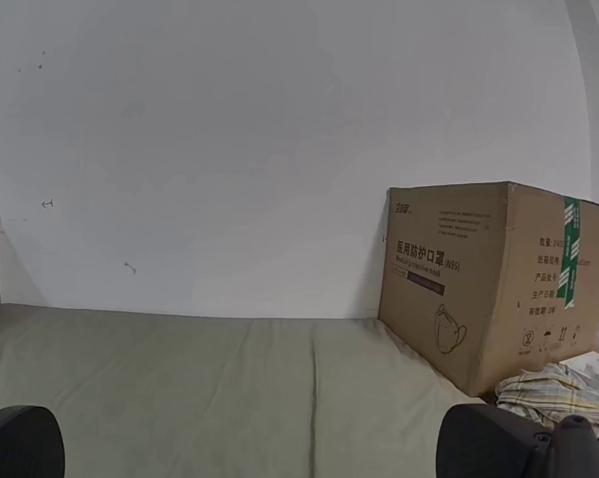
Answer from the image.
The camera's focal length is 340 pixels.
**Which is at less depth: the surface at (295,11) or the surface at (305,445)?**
The nearer one is the surface at (305,445).

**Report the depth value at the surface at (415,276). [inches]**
About 40.3 in.

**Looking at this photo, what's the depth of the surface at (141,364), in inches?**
27.7 in or so.

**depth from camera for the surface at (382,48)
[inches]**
Roughly 45.2 in from the viewpoint.

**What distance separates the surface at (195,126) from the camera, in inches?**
Estimated at 41.6 in.

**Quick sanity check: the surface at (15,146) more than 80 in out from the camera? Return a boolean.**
False

